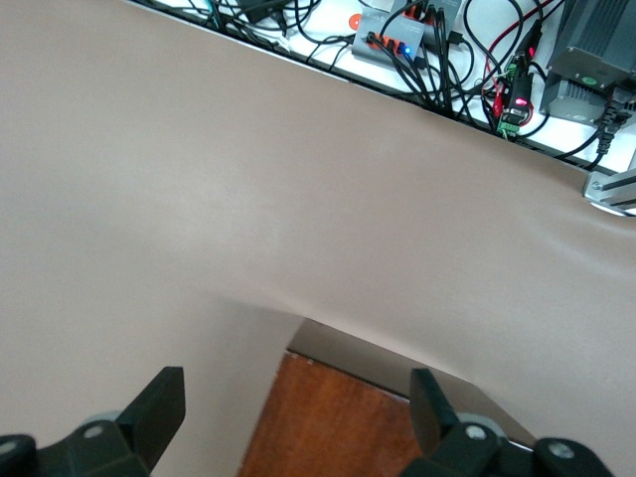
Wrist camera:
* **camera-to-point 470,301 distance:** 21.8 inches.
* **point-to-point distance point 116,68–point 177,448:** 23.2 inches.
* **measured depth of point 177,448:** 22.1 inches.
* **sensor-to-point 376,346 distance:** 21.4 inches.
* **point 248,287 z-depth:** 22.5 inches.
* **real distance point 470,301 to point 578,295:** 6.1 inches.
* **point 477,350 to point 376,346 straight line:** 5.8 inches.
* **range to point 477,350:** 21.6 inches.
